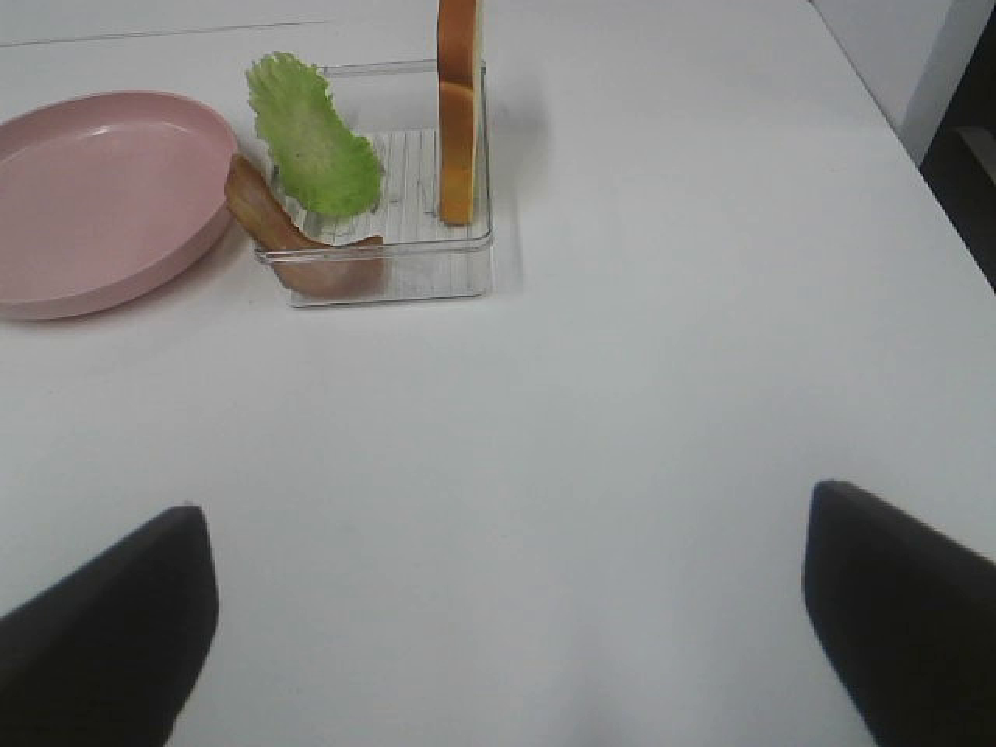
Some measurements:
- L/R of the white bread slice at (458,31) w.r.t. gripper: left
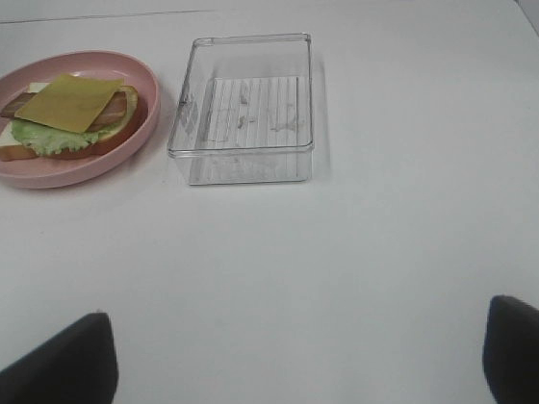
- L/R of the sandwich w.r.t. gripper: left
